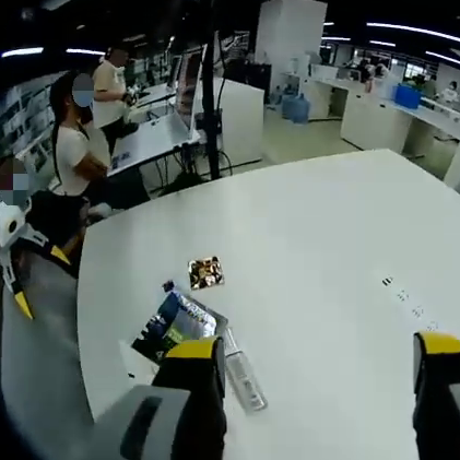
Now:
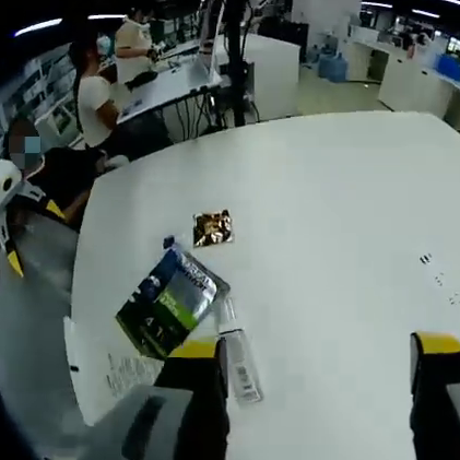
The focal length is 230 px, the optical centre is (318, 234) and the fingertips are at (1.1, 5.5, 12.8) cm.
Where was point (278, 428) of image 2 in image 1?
[281, 430]
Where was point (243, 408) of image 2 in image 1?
[249, 414]
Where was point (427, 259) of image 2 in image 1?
[389, 281]
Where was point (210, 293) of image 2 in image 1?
[211, 326]
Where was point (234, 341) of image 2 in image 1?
[237, 362]
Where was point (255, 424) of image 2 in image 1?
[261, 429]
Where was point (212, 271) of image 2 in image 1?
[210, 308]
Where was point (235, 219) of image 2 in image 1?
[223, 263]
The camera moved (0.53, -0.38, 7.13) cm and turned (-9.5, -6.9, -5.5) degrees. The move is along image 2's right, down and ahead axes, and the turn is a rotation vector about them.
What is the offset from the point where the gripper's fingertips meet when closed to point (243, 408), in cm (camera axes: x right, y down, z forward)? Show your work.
Match in image 1: (249, 414)
Lens distortion: too large to triangulate
Depth ≈ 19.2 cm
Right of the camera ≈ -8.4 cm
Down from the camera ≈ 19.4 cm
From the fingertips = (right, down, depth) - fingertips = (-8.4, 19.4, 19.2) - (1.1, 5.5, 12.8) = (-9.5, 13.9, 6.4) cm
Between the fingers? no
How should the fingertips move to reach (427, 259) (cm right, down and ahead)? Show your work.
Match in image 1: (389, 281)
Lens distortion: too large to triangulate
Depth ≈ 33.8 cm
Right of the camera ≈ 17.5 cm
Down from the camera ≈ 4.0 cm
From the fingertips = (right, down, depth) - fingertips = (17.5, 4.0, 33.8) - (1.1, 5.5, 12.8) = (16.4, -1.5, 21.0) cm
Between the fingers? no
